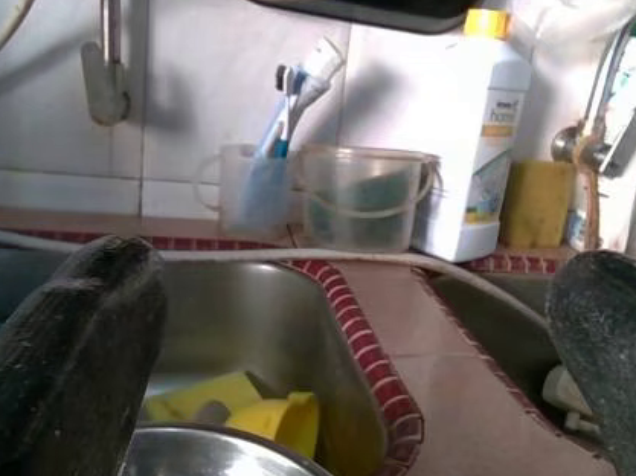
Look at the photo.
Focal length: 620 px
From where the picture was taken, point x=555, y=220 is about 66.1 centimeters away.
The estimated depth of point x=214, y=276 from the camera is 55.3 centimeters.
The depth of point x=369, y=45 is 60.8 centimeters.
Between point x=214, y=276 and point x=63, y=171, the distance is 18.8 centimeters.
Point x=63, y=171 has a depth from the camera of 59.3 centimeters.
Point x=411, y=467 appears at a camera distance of 28.8 centimeters.
